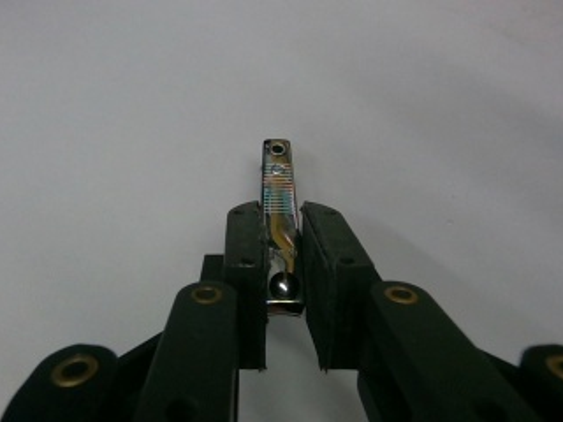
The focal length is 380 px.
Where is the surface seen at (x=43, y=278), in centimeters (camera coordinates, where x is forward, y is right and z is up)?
(12.0, -7.9, -2.3)

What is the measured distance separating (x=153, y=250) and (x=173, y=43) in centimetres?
9.5

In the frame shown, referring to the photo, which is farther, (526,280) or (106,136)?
(106,136)

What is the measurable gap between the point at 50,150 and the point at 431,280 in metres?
0.144

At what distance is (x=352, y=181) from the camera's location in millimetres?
135

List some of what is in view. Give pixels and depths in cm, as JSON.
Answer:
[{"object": "nail clipper", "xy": [278, 189], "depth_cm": 9.9}]

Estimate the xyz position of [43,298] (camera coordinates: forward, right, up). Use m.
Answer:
(0.118, -0.078, -0.028)

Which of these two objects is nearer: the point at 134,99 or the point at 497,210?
the point at 497,210

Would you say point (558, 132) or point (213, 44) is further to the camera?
point (213, 44)

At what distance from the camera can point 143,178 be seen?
0.136m

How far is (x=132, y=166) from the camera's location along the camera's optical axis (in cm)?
13.8

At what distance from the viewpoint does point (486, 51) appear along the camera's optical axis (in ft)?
0.517

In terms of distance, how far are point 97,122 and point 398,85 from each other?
11.9cm

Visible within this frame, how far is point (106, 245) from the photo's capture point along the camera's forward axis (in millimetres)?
125

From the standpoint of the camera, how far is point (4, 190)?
13.4 centimetres

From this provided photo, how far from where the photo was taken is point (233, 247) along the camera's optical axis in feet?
0.265

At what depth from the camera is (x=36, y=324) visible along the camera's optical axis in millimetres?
114
